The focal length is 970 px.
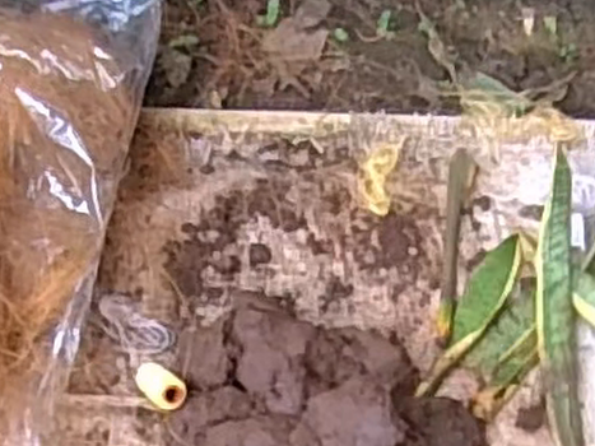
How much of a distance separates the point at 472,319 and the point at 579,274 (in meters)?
0.096

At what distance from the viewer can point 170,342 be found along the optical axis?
2.519ft

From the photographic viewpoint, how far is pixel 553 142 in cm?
89.4

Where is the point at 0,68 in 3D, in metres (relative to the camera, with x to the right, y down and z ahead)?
(-0.238, -0.124, 0.762)

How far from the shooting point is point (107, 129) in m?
0.772

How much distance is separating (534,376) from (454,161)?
0.213 metres

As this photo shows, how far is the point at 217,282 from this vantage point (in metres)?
0.802

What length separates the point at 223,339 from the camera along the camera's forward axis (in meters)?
0.727

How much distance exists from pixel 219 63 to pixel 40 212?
0.263 metres

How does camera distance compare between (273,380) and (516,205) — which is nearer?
(273,380)

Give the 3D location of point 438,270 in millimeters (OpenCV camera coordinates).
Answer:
(118, 41, 834)

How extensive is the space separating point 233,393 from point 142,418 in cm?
7.6

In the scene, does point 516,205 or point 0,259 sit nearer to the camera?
point 0,259

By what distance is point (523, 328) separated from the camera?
803 millimetres

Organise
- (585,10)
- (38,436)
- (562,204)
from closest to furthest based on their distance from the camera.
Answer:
(38,436), (562,204), (585,10)

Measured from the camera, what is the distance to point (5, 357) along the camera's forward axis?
0.682 m

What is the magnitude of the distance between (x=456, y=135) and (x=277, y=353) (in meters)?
0.296

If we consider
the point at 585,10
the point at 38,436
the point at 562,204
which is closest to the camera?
the point at 38,436

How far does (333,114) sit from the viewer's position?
88.9 cm

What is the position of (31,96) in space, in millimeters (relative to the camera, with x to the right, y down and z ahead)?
(-212, -101, 757)

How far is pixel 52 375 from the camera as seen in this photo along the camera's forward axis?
69.2cm

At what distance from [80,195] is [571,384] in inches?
16.11

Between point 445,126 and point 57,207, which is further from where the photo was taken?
point 445,126
